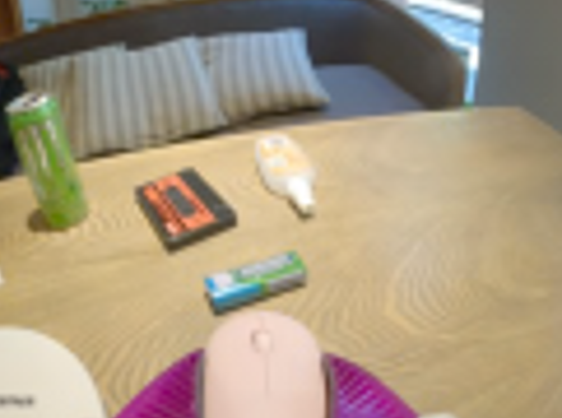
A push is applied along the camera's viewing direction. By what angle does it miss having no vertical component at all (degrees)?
37 deg
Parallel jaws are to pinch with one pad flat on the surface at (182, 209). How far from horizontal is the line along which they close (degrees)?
89 deg
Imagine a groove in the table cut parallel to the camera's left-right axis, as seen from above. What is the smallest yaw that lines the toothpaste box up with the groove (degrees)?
27 deg
